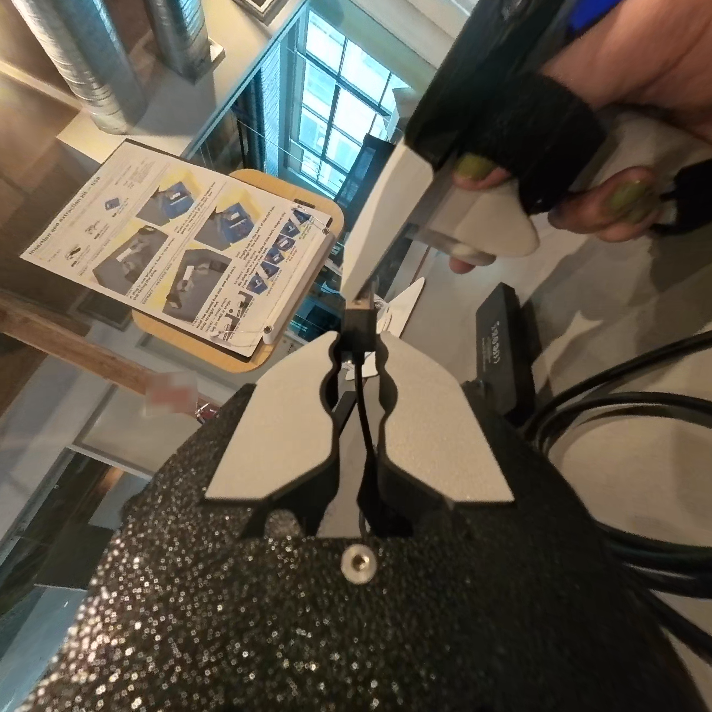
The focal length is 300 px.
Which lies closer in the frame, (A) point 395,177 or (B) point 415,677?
(B) point 415,677

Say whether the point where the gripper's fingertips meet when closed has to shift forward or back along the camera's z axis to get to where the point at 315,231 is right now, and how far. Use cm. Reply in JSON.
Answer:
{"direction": "forward", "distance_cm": 36.0}

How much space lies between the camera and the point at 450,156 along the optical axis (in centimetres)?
9.7

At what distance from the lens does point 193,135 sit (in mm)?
2575

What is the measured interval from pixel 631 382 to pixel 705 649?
0.256ft

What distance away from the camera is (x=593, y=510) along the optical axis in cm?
10.5

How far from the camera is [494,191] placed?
4.11 inches

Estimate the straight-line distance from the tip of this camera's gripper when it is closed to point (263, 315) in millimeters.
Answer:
353

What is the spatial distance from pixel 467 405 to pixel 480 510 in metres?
0.032

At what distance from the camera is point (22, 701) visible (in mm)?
2897

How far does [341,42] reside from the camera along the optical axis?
3819mm

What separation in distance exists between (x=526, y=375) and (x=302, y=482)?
0.454ft

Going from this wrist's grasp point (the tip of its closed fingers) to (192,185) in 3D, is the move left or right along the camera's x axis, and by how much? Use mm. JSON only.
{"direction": "left", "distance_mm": 291}

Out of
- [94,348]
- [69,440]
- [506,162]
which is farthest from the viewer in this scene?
[69,440]

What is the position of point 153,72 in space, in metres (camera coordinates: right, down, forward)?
(-1.714, -2.398, 2.526)

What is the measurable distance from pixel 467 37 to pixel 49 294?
4436 mm

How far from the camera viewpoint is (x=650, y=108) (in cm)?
10.3

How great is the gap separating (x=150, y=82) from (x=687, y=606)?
3.846m

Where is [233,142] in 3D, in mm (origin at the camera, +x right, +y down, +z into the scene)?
(-1901, -3300, 4619)

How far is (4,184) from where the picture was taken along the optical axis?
2188 mm

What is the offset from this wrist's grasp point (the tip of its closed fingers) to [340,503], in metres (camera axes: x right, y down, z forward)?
(-0.016, 0.163, 0.168)

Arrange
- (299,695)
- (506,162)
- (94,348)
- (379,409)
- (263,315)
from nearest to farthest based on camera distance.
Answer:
(299,695) < (506,162) < (379,409) < (263,315) < (94,348)

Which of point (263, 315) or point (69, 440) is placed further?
point (69, 440)

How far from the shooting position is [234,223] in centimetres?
50.8

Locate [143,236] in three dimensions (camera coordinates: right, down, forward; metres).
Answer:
(-0.356, -0.201, 0.501)

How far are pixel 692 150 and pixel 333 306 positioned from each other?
13.279 ft
